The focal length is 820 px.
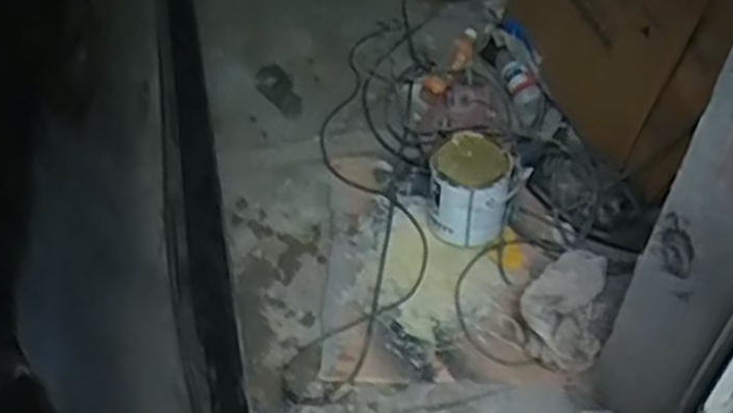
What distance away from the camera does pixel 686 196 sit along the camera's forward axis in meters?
1.042

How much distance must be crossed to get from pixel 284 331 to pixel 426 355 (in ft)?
0.830

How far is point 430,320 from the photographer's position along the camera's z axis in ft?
4.747

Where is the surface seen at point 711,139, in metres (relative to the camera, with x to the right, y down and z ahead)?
(0.407, -0.079, 0.970)

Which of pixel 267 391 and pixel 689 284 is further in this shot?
pixel 267 391

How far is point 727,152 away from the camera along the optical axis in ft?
3.079

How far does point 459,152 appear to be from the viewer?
4.883 ft

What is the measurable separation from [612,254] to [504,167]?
0.896ft

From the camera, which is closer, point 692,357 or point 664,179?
point 692,357

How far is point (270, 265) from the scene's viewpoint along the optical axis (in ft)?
5.019

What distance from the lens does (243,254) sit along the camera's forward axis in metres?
1.543

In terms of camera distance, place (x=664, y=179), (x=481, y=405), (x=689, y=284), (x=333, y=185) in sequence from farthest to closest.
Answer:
(x=333, y=185) > (x=664, y=179) > (x=481, y=405) > (x=689, y=284)

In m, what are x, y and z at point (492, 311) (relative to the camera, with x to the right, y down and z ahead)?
(0.225, 0.188, 1.466)

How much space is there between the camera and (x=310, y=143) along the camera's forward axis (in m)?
1.721

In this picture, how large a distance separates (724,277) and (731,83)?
0.808 feet

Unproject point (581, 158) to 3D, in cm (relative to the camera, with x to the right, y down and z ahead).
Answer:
(41.5, -9.2, 158.0)

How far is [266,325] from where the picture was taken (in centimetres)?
144.2

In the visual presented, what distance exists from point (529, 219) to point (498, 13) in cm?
59.4

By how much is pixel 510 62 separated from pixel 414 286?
0.617m

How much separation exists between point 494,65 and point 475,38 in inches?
3.12

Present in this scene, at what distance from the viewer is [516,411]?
134.6 centimetres

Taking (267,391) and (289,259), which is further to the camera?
(289,259)

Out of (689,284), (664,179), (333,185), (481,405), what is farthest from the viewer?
(333,185)
